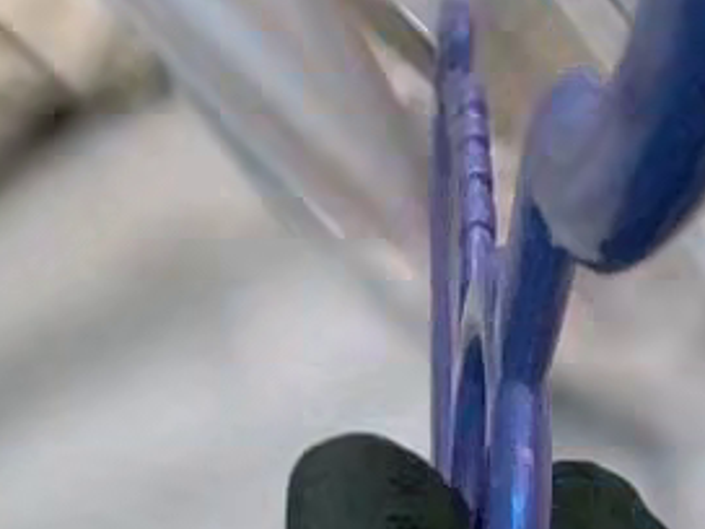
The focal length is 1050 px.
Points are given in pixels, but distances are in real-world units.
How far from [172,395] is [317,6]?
161 mm

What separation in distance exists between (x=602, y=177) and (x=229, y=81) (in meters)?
0.167

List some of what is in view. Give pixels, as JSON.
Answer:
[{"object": "blue hanger", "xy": [496, 338]}]

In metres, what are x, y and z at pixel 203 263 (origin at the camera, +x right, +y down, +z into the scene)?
(-0.058, 0.001, 0.409)

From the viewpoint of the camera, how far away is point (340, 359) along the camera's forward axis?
0.314 m

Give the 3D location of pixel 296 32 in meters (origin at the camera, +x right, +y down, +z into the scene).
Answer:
(-0.011, -0.045, 0.216)

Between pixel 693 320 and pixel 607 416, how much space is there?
37 mm

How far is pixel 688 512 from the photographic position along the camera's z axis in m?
0.216

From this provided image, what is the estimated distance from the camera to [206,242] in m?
0.424

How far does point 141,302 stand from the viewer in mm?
402

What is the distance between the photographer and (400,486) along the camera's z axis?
0.246 ft

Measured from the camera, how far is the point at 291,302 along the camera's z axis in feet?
1.167

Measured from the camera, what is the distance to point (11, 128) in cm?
64.2

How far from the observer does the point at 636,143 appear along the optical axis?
58mm
